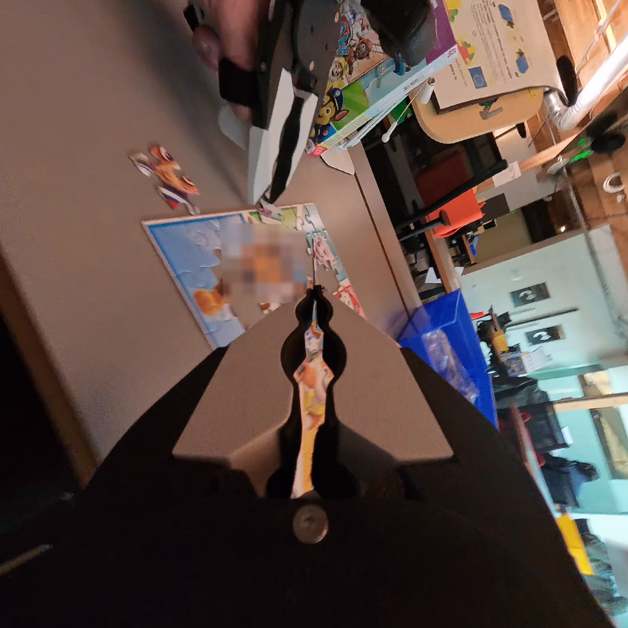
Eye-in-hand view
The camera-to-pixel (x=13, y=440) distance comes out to 4.6 inches.
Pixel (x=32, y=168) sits 5.8 inches from the camera.
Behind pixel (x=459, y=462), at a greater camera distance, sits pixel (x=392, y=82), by 11.9 inches.
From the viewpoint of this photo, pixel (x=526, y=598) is 1.6 inches away.
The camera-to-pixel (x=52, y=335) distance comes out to 5.2 inches.
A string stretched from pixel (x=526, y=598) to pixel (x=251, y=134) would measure 11.1 inches.
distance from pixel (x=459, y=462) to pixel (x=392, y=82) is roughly 17.3 inches
